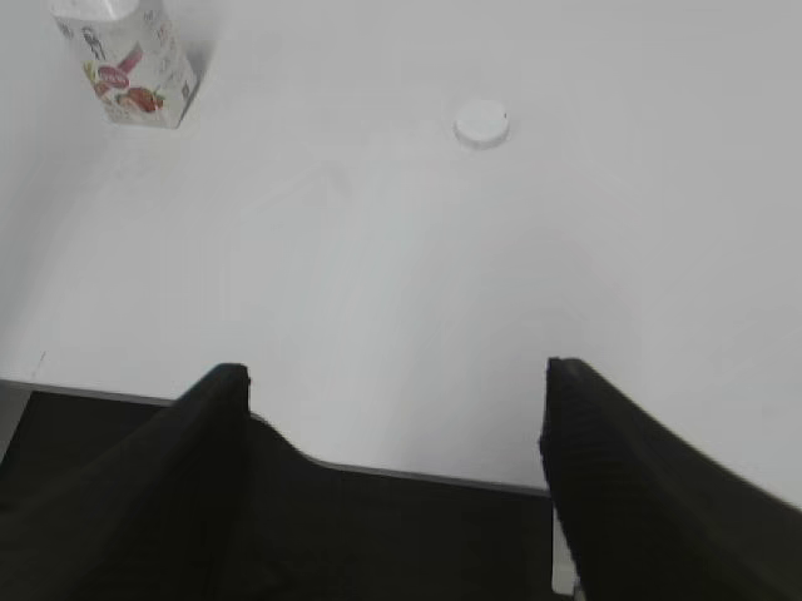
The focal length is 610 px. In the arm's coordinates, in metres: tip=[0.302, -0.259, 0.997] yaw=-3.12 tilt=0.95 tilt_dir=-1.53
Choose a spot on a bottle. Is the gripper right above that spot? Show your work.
Bottle: pixel (127, 54)
Where the gripper would land: (405, 549)
Error right in the picture ~ -0.176 m
Error up in the picture ~ 0.297 m
Picture right, in the arm's axes = (cos(yaw), sin(yaw)) = (cos(-3.12), sin(-3.12)) = (-1.000, -0.022)
Picture up, in the arm's axes = (-sin(yaw), cos(yaw)) = (0.022, -1.000)
Move = error right * picture right + error up * picture up = -0.176 * (-1.000, -0.022) + 0.297 * (0.022, -1.000) = (0.183, -0.293) m
Goal = tip + move = (0.302, -0.259) + (0.183, -0.293) = (0.485, -0.552) m
Distance to move = sqrt(0.183**2 + (-0.293)**2) = 0.345 m
Lined up (within 0.02 m)? 0.345 >= 0.02, so no
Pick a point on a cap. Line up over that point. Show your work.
Cap: pixel (481, 125)
Where the gripper would land: (405, 549)
Error right in the picture ~ 0.062 m
Error up in the picture ~ 0.278 m
Picture right, in the arm's axes = (cos(yaw), sin(yaw)) = (cos(-3.12), sin(-3.12)) = (-1.000, -0.022)
Picture up, in the arm's axes = (-sin(yaw), cos(yaw)) = (0.022, -1.000)
Move = error right * picture right + error up * picture up = 0.062 * (-1.000, -0.022) + 0.278 * (0.022, -1.000) = (-0.056, -0.279) m
Goal = tip + move = (0.302, -0.259) + (-0.056, -0.279) = (0.246, -0.538) m
Distance to move = sqrt((-0.056)**2 + (-0.279)**2) = 0.285 m
Already lined up (within 0.02 m)? 0.285 >= 0.02, so no
